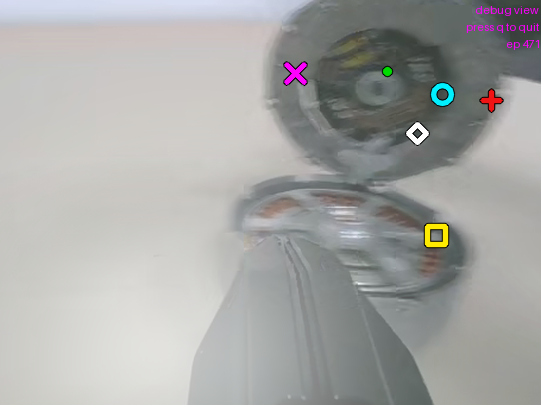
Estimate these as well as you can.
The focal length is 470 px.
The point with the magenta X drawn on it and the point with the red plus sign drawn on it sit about 7 cm from each other.
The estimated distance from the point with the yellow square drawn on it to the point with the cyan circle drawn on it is 6 cm.
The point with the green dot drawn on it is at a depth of 16 cm.
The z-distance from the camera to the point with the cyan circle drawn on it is 16 cm.
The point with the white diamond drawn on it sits 17 cm from the camera.
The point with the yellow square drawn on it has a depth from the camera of 19 cm.
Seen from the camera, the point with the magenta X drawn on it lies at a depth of 17 cm.
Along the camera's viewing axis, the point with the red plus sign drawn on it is 16 cm out.
